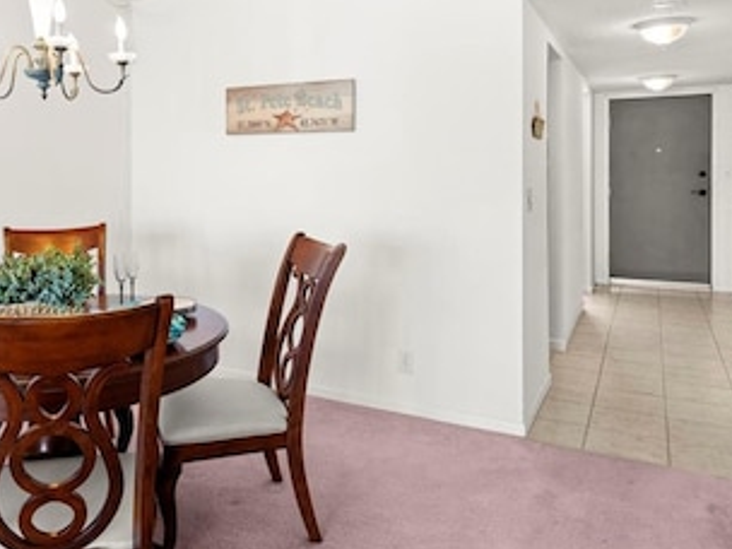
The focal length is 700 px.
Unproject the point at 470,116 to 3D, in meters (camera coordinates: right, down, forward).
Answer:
(0.49, -0.78, 3.47)

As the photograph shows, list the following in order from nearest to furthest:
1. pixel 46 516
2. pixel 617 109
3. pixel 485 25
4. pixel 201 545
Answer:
1. pixel 46 516
2. pixel 201 545
3. pixel 485 25
4. pixel 617 109

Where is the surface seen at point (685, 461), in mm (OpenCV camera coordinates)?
(1332, 771, 3433)

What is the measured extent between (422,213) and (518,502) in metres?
1.40

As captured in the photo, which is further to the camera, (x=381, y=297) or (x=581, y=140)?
(x=581, y=140)

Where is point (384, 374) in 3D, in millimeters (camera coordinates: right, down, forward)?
(66, 505, 3848)

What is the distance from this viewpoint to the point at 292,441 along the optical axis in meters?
2.39

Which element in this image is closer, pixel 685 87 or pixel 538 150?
pixel 538 150

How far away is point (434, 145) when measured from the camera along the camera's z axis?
3.56 meters

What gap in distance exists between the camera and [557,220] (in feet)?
16.8

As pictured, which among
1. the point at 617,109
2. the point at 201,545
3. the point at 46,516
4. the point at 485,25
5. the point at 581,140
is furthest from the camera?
the point at 617,109

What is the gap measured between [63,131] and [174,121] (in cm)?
70

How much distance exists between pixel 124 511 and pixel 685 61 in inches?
217

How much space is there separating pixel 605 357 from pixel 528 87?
2334mm

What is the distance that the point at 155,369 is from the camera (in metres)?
1.51

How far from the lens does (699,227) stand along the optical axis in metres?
8.02

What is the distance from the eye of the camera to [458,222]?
141 inches

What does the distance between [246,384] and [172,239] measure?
6.56 feet

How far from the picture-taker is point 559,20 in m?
3.92

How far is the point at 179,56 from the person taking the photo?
4.09 meters

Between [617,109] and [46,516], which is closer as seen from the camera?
[46,516]

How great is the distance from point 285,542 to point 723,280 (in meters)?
6.50

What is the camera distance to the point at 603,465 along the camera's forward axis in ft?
10.9
